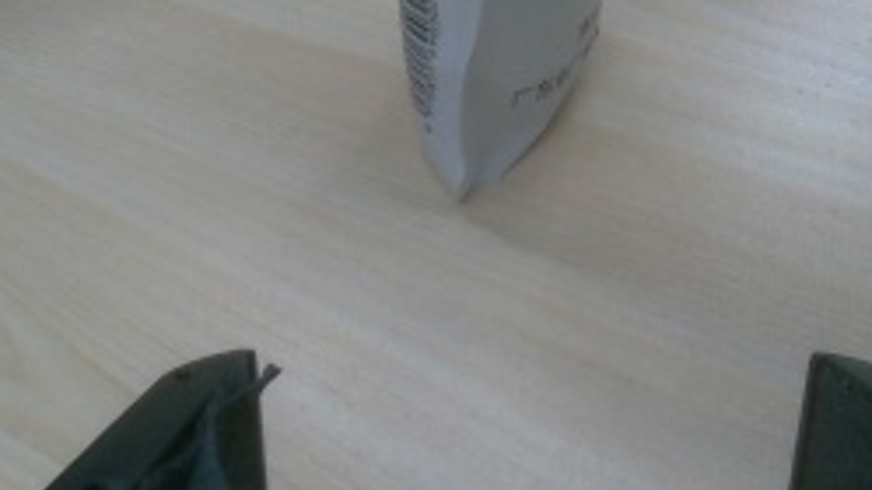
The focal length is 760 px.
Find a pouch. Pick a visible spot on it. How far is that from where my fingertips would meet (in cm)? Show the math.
Where the fingertips would meet: pixel (517, 387), depth ≈ 11.2 cm
Pouch: pixel (506, 29), depth ≈ 15.7 cm
Ahead = object depth - fingertip depth = 15.7 - 11.2 = 4.5 cm
Right of the fingertips ≈ 0.1 cm
Down from the fingertips ≈ -7.1 cm
Distance = sqrt(ahead^2 + right^2 + down^2) = sqrt(4.5^2 + 0.1^2 + (-7.1)^2) = 8.4 cm
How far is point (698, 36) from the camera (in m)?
0.211
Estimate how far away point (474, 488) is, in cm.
14.8
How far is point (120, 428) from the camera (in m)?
0.076
